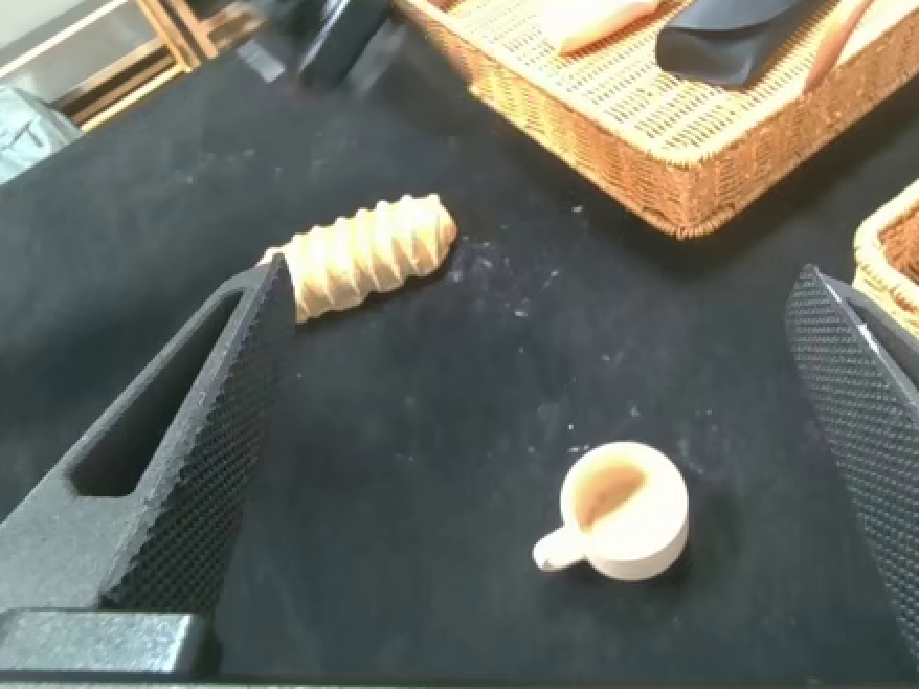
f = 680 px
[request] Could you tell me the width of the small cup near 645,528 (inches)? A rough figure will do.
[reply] about 2in
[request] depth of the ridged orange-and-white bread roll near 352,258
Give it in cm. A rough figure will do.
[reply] about 45cm
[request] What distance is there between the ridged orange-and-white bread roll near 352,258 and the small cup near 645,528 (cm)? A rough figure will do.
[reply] about 26cm
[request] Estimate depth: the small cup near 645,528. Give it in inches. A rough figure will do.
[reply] about 12in
